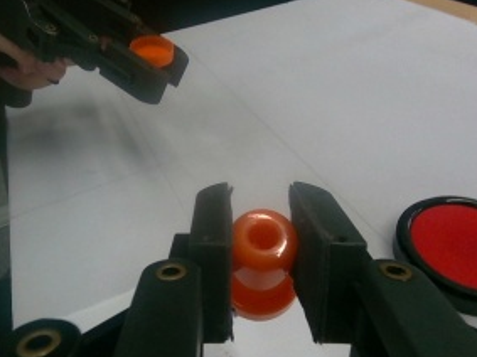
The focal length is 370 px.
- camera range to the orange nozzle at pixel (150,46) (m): 0.23
